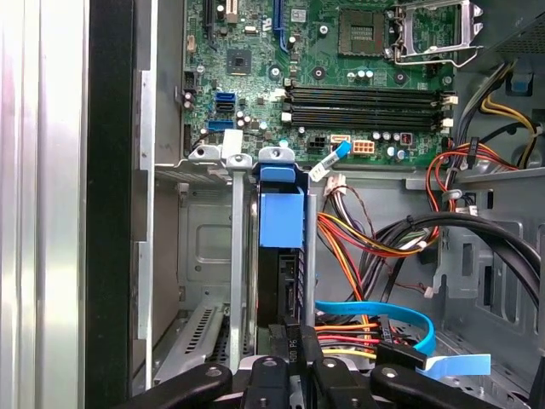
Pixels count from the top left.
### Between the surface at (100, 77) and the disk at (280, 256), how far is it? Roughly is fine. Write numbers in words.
one hundred fourteen millimetres

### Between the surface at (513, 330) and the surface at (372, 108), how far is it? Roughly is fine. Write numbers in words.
two hundred three millimetres

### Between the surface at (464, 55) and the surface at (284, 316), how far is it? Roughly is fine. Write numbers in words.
two hundred seventy-seven millimetres

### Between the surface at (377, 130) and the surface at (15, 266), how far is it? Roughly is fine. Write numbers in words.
three hundred fifty-seven millimetres

